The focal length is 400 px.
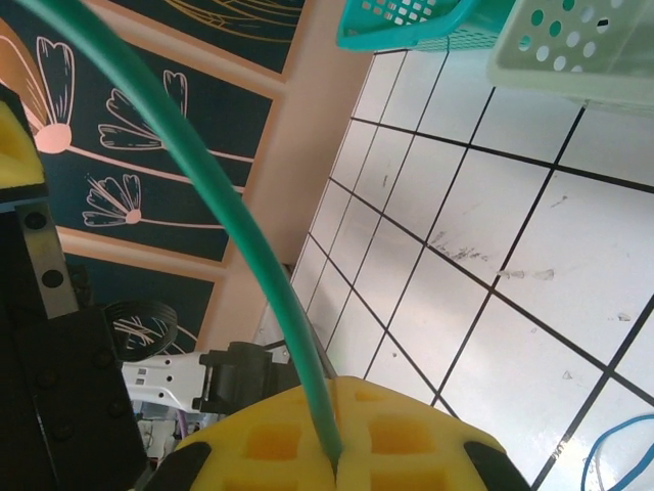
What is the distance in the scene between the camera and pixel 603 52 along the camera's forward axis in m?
0.26

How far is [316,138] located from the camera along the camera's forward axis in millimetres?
707

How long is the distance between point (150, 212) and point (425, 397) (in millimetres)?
542

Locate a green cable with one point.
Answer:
[235,225]

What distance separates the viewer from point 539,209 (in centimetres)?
28.8

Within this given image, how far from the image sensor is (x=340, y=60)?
67.0 cm

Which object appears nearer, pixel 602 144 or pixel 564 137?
pixel 602 144

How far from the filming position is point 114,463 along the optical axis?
0.400 ft

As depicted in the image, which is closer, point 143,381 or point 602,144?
point 602,144

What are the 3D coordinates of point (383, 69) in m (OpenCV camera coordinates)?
(0.081, -0.257, 0.572)

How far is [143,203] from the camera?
0.67 m

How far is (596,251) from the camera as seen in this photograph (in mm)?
245

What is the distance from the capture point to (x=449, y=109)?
41.1 cm

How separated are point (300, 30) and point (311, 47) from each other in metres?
0.03

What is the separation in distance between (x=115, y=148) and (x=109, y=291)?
0.824 ft

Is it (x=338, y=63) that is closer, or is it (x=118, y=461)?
(x=118, y=461)

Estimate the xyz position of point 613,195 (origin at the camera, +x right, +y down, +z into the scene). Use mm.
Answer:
(174, -33, 243)

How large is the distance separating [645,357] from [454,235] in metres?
0.18
